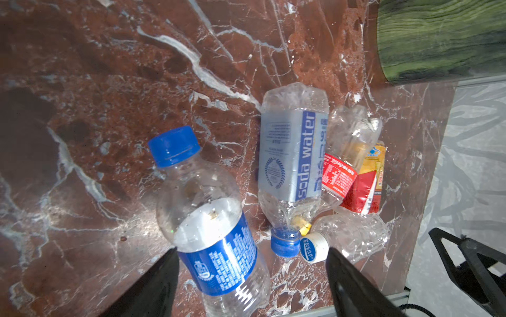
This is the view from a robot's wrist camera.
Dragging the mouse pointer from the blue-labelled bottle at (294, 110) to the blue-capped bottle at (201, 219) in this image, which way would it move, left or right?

left

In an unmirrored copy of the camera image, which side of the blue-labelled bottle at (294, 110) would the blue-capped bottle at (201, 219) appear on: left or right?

left

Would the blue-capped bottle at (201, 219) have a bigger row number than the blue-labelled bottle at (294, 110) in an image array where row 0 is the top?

yes

